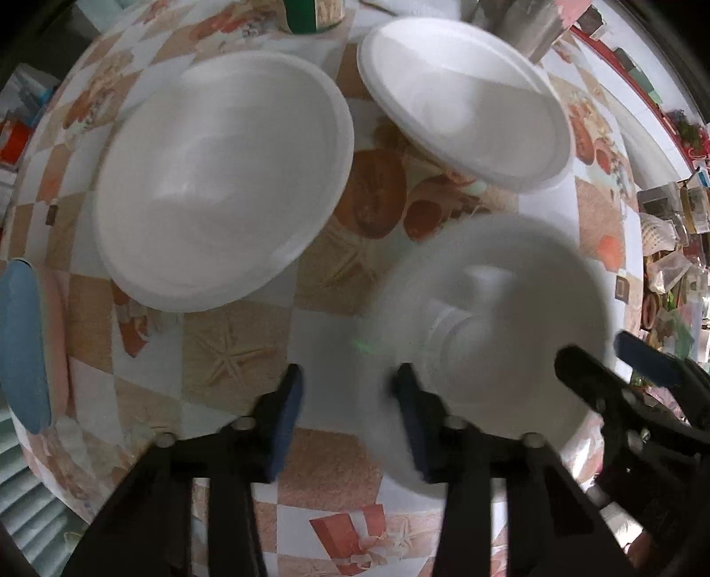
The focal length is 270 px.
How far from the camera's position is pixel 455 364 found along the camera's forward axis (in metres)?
0.14

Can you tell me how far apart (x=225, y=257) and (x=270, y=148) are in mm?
63

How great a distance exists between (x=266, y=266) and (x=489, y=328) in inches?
4.77

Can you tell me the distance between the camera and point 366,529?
14.3cm

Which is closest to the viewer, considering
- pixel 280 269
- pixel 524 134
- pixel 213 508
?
pixel 213 508

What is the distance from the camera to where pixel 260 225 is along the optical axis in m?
0.13

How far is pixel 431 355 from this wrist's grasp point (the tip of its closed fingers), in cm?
4.5

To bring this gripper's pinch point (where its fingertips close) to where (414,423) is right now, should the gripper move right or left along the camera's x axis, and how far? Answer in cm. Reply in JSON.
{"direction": "right", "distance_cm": 2.2}

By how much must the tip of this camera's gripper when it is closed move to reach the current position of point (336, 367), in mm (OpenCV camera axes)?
(-6, -1, 7)

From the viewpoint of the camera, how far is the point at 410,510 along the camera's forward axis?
0.14 meters

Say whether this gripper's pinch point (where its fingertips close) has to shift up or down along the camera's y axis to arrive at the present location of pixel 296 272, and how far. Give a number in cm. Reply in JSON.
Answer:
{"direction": "up", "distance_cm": 5.0}

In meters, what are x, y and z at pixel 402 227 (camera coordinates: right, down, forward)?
(0.028, -0.039, 0.137)

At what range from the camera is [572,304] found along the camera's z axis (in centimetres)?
11.0

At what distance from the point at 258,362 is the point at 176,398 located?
63 mm

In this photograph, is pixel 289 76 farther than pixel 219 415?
No

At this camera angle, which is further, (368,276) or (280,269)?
(368,276)

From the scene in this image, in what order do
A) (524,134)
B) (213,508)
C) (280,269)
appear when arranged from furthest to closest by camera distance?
(524,134), (280,269), (213,508)

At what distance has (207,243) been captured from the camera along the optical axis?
0.13 m

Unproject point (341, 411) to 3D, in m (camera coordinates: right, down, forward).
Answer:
(-0.003, 0.058, 0.139)

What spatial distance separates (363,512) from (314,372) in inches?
4.20

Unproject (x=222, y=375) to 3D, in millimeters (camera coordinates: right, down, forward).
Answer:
(-69, 40, 135)

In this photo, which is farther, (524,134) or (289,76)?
(524,134)

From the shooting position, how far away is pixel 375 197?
136 millimetres

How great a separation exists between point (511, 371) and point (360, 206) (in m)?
0.13

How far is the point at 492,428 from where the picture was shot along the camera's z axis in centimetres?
13.3

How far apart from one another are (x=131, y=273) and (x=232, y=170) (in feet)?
0.25

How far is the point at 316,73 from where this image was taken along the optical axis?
0.287 feet
